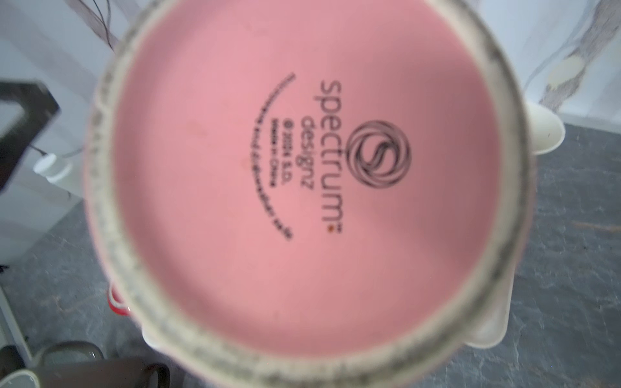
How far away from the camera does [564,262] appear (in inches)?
10.59

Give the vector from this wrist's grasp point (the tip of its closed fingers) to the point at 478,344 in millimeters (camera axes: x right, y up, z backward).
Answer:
(178, -114, -149)

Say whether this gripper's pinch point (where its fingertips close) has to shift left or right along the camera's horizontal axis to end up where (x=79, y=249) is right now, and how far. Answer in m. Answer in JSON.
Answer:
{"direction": "left", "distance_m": 0.467}

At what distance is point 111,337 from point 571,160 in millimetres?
739

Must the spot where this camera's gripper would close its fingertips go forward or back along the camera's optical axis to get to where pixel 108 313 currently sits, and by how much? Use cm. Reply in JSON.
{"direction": "forward", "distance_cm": 25.6}

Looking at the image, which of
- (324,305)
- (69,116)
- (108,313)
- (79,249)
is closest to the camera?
(324,305)

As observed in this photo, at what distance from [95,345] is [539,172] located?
2.328 feet

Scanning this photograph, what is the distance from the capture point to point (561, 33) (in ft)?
1.075

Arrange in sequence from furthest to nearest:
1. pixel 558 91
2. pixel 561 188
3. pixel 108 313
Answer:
pixel 558 91 → pixel 108 313 → pixel 561 188

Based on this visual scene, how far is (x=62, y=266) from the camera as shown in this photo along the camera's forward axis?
414 millimetres

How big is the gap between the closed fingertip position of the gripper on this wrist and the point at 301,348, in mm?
38

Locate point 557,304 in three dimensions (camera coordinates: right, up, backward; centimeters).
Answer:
(27.4, -12.7, -25.2)

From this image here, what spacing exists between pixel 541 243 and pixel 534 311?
0.083m

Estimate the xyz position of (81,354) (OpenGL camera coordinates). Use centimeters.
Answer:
(-34.5, -22.9, -31.8)

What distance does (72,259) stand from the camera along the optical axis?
418 mm

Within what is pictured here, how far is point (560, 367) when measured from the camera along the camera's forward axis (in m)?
0.226

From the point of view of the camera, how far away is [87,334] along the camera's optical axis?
340 mm

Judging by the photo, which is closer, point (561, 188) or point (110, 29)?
point (561, 188)

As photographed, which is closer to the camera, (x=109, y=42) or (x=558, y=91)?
(x=558, y=91)

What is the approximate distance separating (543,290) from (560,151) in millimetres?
214

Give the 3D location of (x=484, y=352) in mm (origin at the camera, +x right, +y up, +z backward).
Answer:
(183, -173, -243)

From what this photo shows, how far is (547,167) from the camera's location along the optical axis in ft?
1.090

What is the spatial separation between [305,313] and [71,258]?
1.949 feet

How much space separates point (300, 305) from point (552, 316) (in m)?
0.338

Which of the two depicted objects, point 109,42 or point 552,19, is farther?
point 109,42

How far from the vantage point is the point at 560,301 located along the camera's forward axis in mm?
252

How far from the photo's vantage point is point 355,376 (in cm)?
6.3
